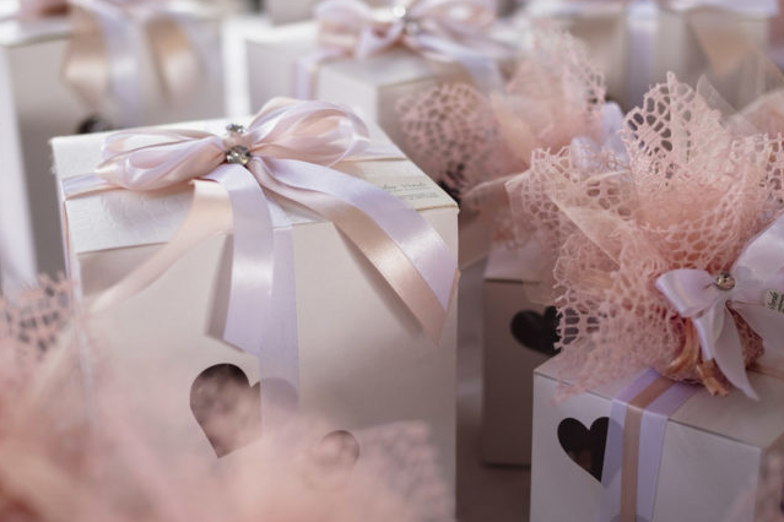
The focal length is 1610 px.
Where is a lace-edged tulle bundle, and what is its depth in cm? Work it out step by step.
Pixel: (653, 229)
Endpoints: (560, 371), (730, 131)
Size in pixels = sqrt((730 - 560)^2 + (371 - 131)^2) = 294 px
True size: about 6.1 cm
Distance from the camera = focal length * true size / size in pixels = 1610 * 6.1 / 294 = 33.4 cm
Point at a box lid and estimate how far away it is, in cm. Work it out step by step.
Pixel: (171, 205)
Endpoints: (65, 201), (434, 183)
Size in pixels = sqrt((434 - 65)^2 + (201 - 183)^2) = 369 px
True size: about 7.7 cm
Distance from the camera = focal length * true size / size in pixels = 1610 * 7.7 / 369 = 33.6 cm
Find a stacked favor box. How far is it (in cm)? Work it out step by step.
Pixel: (324, 306)
Endpoints: (64, 239), (453, 363)
Size in pixels = sqrt((453 - 64)^2 + (363 - 239)^2) = 408 px
True size: about 8.5 cm
Distance from the camera = focal length * true size / size in pixels = 1610 * 8.5 / 408 = 33.5 cm
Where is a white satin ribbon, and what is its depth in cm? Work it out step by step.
Pixel: (263, 229)
Endpoints: (112, 135), (452, 293)
Size in pixels = sqrt((452 - 112)^2 + (293 - 135)^2) = 375 px
True size: about 7.8 cm
Distance from the camera = focal length * true size / size in pixels = 1610 * 7.8 / 375 = 33.5 cm
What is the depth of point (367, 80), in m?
0.42
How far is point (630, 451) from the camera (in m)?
0.33
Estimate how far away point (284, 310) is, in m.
0.33
